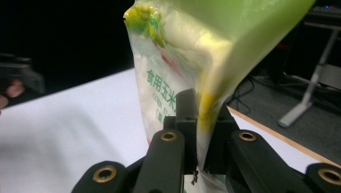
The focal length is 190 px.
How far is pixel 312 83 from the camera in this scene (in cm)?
145.9

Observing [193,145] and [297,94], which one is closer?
[193,145]

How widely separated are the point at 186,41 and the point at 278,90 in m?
2.08

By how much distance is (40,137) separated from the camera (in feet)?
1.54

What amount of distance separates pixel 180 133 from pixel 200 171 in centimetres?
2.3

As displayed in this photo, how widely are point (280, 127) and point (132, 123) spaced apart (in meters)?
1.32

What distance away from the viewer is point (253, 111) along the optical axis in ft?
5.32

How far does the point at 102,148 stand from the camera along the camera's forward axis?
0.43 meters

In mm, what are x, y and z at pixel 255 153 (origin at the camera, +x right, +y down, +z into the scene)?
(28, 19, 63)

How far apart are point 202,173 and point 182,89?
0.05 m

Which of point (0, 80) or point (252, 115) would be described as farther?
point (252, 115)

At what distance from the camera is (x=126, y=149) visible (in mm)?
429

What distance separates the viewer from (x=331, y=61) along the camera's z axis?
1411mm

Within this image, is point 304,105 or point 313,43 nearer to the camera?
point 304,105

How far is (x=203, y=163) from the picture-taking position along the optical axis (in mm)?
82

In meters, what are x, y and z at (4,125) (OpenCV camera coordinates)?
(-0.421, 0.074, 0.506)

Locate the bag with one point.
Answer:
(185, 66)

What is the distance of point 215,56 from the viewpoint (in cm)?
6.7
